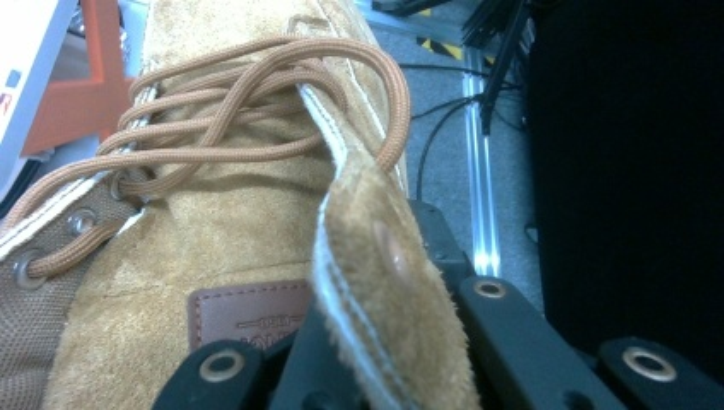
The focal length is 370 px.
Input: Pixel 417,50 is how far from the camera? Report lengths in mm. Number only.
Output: 1290
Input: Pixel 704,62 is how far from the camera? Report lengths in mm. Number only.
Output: 675
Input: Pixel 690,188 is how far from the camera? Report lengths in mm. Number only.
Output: 689
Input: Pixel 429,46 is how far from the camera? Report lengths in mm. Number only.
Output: 1308
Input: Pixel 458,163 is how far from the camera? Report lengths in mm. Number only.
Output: 1224
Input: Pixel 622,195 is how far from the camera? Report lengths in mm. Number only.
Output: 834
